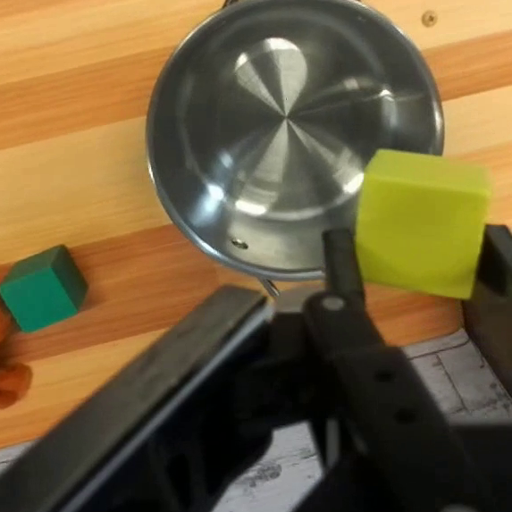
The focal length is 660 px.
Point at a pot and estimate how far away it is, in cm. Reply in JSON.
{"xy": [285, 122], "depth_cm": 32.7}
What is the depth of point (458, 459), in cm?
7.7
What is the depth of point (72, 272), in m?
0.336
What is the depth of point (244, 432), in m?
0.119
